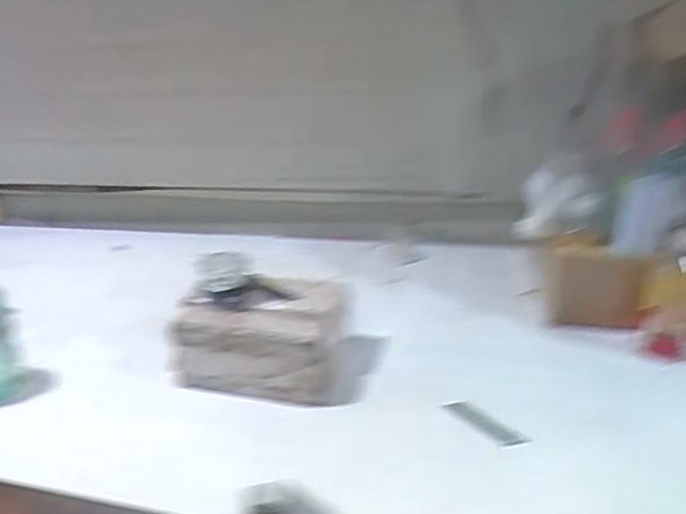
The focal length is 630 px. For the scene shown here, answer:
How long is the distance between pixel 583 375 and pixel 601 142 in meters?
0.38

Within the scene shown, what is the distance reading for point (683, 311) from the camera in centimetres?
85.7

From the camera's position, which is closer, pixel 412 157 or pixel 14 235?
pixel 412 157

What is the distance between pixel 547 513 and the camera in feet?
2.20

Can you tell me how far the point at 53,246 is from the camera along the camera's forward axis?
1.43m

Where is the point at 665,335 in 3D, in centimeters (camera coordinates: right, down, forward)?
(43.1, 10.5, 89.0)

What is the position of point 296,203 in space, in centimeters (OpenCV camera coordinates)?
(-9.9, -11.3, 133.2)

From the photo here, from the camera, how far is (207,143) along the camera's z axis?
135.6 cm

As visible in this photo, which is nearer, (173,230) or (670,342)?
(670,342)

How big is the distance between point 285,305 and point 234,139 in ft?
1.91

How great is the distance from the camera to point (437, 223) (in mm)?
1293

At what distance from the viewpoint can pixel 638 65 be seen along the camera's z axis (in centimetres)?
94.3

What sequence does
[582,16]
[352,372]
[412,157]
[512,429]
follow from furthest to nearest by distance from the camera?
[412,157] > [582,16] > [352,372] > [512,429]

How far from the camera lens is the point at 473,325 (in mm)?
992

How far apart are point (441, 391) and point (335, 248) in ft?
1.72

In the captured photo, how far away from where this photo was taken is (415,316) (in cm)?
103.0

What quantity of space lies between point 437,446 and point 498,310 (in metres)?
0.33

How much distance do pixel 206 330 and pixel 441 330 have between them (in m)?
0.37

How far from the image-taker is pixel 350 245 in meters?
1.32

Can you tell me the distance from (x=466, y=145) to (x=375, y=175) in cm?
18.4

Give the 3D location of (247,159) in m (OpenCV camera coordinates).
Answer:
(-0.210, -0.214, 1.366)

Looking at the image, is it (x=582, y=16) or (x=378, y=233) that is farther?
(x=378, y=233)

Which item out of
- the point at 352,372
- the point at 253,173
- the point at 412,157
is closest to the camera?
the point at 352,372
